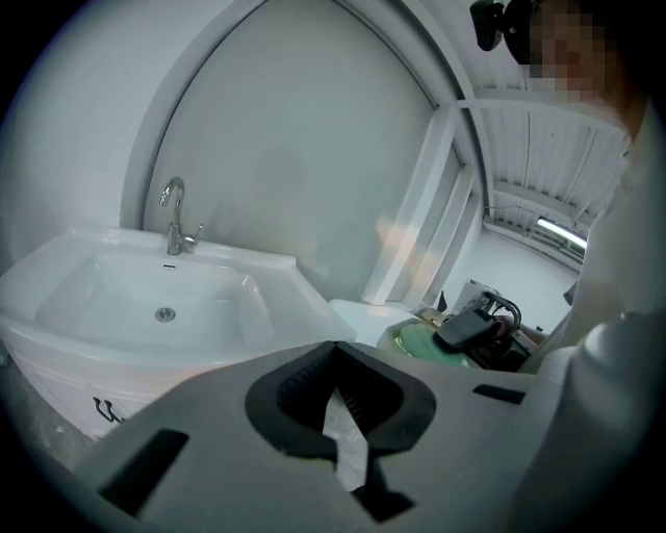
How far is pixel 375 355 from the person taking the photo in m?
0.09

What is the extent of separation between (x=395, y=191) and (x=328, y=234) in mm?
687

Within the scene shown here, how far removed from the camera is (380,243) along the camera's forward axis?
1.27 meters

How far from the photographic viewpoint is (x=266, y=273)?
628 millimetres

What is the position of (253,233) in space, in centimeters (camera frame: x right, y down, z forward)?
(-40.3, -15.8, 72.9)

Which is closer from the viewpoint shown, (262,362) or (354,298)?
(262,362)

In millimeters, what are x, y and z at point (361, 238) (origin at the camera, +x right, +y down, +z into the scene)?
(206, -195, 1141)

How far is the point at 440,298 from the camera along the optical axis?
2077 millimetres

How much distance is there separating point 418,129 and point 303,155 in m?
1.12

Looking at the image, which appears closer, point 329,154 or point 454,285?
point 329,154

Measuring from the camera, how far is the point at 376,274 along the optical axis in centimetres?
133.3

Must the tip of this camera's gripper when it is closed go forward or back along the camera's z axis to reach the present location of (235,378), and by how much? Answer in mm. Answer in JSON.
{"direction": "back", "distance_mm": 53}

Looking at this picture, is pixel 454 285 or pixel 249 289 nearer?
pixel 249 289

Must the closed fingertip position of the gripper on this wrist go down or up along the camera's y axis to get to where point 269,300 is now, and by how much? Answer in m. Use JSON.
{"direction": "down", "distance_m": 0.059}

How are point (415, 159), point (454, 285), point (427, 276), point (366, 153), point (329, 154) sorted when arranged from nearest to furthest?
point (329, 154), point (366, 153), point (415, 159), point (427, 276), point (454, 285)

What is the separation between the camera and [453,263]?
2.21m

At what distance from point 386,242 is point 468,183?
62.80 inches

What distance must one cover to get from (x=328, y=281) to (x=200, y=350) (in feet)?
2.89

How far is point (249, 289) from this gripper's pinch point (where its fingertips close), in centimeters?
52.2

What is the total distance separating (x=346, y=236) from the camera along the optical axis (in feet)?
3.46

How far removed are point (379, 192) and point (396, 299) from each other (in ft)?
4.56

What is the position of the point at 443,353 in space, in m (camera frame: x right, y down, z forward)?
(0.087, 0.070, 0.100)

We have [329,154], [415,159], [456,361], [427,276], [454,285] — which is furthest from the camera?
[454,285]

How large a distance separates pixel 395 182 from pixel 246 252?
115.3 cm

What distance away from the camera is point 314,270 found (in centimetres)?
102.6

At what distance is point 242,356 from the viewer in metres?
0.23

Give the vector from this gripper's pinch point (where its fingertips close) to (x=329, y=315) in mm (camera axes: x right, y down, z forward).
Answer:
(-22, 110, 381)
